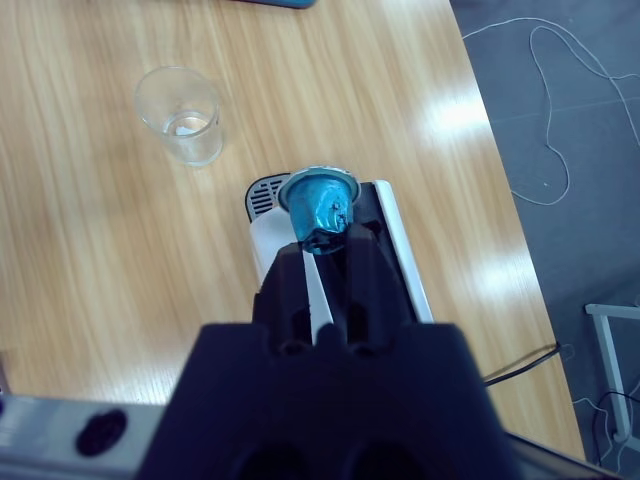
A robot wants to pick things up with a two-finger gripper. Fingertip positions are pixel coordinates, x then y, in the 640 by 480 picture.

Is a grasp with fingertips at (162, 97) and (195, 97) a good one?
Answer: No

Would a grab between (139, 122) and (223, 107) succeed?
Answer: Yes

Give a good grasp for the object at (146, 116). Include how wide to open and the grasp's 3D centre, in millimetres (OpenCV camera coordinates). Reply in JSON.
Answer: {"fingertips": [[130, 106], [224, 110]], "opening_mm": 90, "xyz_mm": [-155, -151, 307]}

